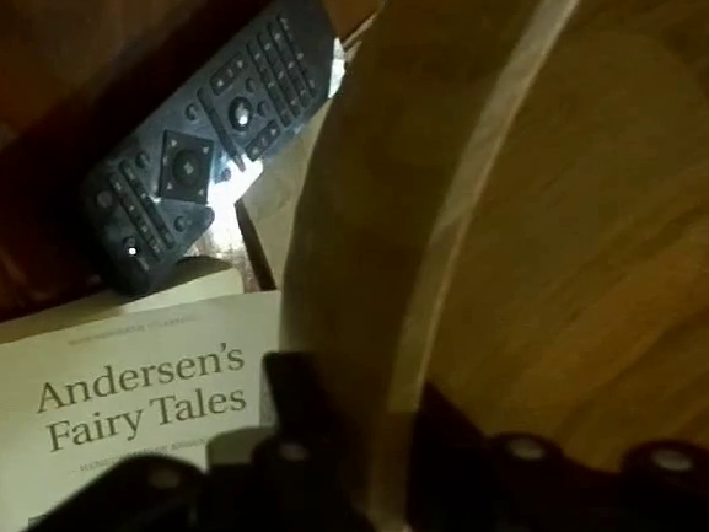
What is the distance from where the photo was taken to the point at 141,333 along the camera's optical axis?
0.335 metres

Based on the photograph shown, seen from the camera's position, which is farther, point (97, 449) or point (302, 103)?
point (302, 103)

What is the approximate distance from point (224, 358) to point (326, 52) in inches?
6.24

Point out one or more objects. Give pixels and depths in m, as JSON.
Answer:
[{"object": "remote", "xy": [210, 138], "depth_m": 0.367}]

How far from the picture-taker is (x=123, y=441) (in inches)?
13.35

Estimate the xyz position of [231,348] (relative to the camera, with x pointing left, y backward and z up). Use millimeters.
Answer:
(48, -351, -32)

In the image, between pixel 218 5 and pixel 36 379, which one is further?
pixel 218 5

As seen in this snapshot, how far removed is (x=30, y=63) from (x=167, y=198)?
0.073 metres

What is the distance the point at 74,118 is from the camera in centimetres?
34.0

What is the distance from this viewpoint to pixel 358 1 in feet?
1.549

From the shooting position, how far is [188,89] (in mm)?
357

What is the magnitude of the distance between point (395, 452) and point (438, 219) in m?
0.036

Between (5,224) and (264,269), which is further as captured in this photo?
(264,269)

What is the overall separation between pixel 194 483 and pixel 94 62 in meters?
0.269

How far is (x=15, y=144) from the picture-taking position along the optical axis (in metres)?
0.322

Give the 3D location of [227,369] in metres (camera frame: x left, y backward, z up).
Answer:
(0.050, -0.351, -0.041)

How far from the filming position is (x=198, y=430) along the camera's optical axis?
1.153ft

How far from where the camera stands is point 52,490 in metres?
0.329
